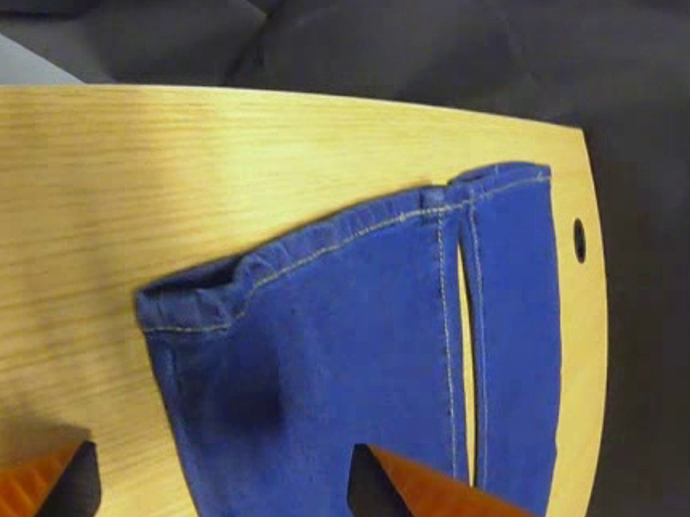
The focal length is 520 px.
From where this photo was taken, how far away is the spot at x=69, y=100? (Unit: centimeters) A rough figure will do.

14

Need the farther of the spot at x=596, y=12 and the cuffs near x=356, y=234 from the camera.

spot at x=596, y=12

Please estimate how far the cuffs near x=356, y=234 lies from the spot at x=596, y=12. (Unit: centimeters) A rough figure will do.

68

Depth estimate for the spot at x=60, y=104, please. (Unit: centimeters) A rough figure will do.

14

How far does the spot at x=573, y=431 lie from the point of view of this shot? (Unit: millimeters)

617

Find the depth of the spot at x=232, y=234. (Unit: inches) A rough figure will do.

7

